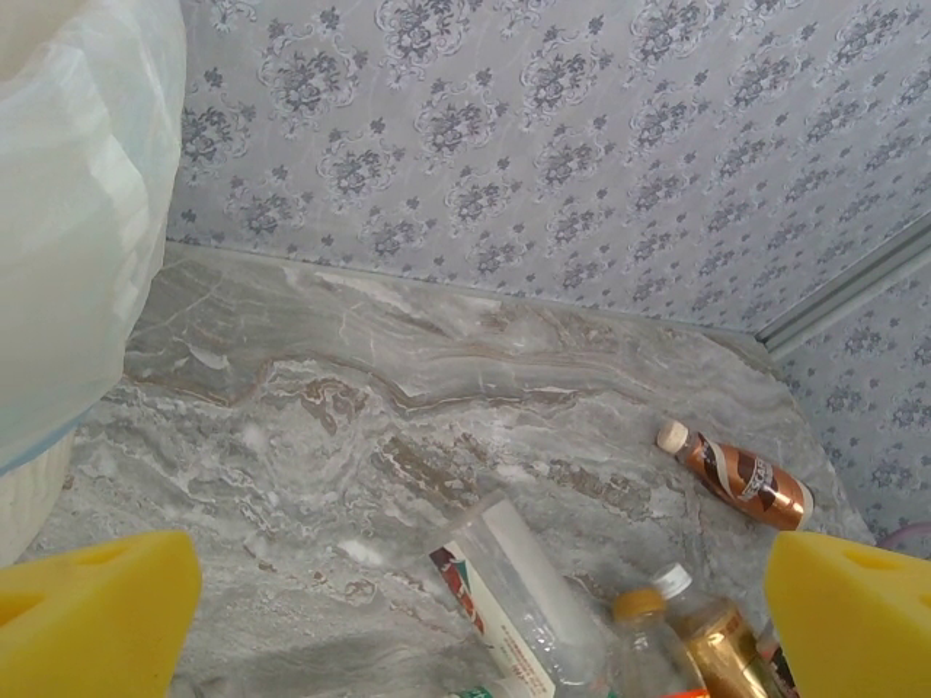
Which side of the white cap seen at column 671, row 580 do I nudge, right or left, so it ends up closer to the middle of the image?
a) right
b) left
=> a)
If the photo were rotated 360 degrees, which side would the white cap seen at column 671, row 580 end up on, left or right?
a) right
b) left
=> a)
